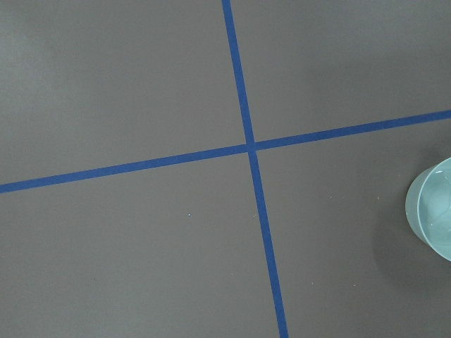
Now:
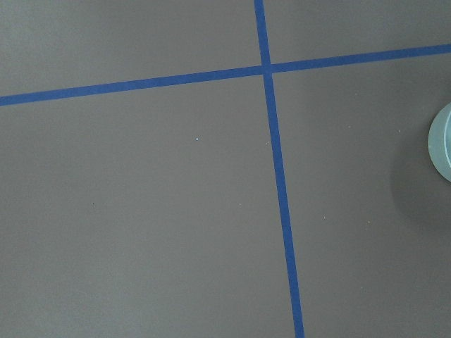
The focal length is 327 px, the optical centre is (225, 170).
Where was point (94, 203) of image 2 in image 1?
[95, 279]
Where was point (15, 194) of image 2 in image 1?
[22, 273]
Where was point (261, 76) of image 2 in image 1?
[246, 153]
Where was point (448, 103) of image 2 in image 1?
[422, 172]
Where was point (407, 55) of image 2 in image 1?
[382, 127]
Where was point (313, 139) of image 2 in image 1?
[297, 210]
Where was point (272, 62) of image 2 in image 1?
[256, 140]
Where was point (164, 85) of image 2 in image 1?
[157, 166]
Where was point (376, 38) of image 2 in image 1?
[352, 113]
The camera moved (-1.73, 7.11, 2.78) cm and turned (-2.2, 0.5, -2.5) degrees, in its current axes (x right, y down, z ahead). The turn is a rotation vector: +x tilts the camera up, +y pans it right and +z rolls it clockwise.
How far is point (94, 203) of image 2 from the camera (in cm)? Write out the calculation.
Same point in image 1: (95, 279)
Lens distortion: small
Without the rotation = (95, 279) rotated by (2.2, -0.5, 2.5) degrees = (89, 260)
Parallax in y = 260 − 203 = 57 px
Pixels from centre = 260 − 170 = 90 px
Depth = (focal length × move down − pixels from centre × move ahead) / parallax = (327 × 7.11 − 90 × 2.78) / 57 = (2324.97 − 250.2) / 57 = 2074.77 / 57 = 36.4 cm
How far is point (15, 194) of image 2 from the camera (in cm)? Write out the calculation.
Same point in image 1: (22, 273)
Lens distortion: small
Without the rotation = (22, 273) rotated by (2.2, -0.5, 2.5) degrees = (16, 251)
Parallax in y = 251 − 194 = 57 px
Pixels from centre = 251 − 170 = 81 px
Depth = (focal length × move down − pixels from centre × move ahead) / parallax = (327 × 7.11 − 81 × 2.78) / 57 = (2324.97 − 225.18) / 57 = 2099.79 / 57 = 36.8 cm
